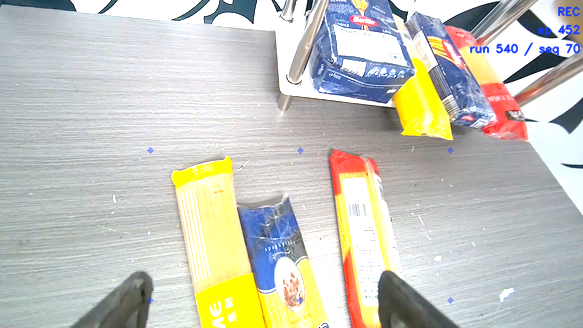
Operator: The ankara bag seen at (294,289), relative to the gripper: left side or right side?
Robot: Right
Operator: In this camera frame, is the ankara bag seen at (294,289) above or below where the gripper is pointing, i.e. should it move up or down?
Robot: Down
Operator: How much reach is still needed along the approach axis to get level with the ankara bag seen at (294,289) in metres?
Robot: 0.126 meters
